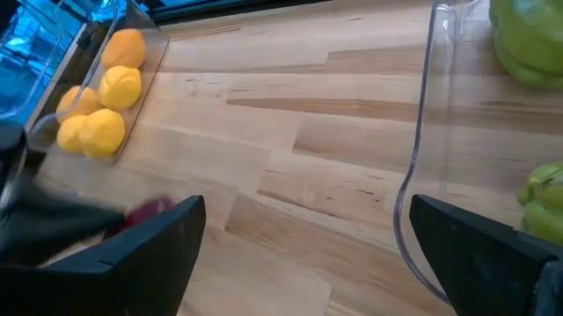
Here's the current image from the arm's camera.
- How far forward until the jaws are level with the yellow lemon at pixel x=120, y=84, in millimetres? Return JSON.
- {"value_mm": 324}
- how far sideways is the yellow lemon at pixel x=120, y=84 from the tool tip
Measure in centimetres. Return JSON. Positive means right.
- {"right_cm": -25.2}
